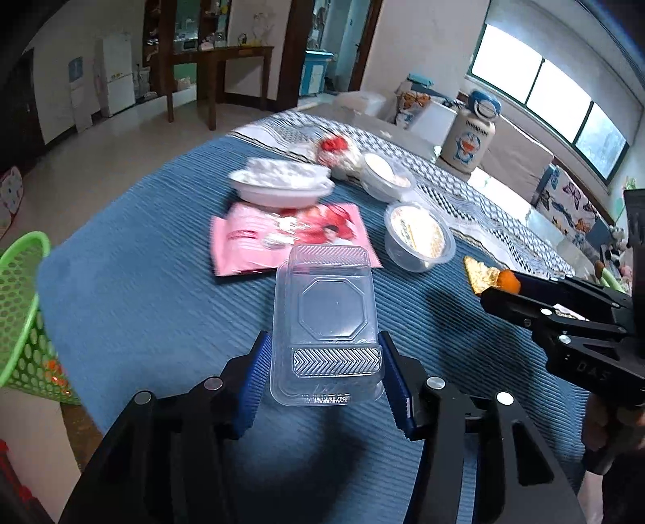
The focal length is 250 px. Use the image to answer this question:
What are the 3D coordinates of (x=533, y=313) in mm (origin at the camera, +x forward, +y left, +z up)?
(103, -122, -22)

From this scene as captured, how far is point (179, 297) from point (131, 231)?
0.331 feet

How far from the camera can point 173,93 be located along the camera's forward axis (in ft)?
8.653

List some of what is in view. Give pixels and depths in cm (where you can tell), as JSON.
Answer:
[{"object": "green basket", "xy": [20, 306]}, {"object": "white dish", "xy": [282, 183], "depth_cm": 18.6}, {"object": "pink snack wrapper", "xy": [282, 238], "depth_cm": 19.0}, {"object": "red-and-white wrapper", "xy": [337, 151], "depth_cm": 24.4}, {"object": "desk", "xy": [133, 306], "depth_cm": 14.3}, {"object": "lidded round tub", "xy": [419, 238], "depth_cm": 19.7}]

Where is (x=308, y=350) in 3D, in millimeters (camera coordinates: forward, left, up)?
(102, 6, -32)

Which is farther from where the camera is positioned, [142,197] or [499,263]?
[499,263]

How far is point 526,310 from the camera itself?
10.8cm

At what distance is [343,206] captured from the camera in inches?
8.89

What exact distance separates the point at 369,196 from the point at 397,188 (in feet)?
0.126

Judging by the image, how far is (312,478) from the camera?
10.5cm

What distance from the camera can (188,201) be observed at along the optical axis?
216mm

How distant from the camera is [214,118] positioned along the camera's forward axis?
1700 mm

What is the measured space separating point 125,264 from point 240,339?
124mm

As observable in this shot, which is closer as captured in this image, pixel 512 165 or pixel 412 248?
pixel 412 248

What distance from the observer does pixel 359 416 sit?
0.132 meters

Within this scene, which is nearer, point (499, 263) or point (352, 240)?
point (352, 240)

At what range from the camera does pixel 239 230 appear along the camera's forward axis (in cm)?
17.9

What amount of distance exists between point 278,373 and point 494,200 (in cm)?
45.7
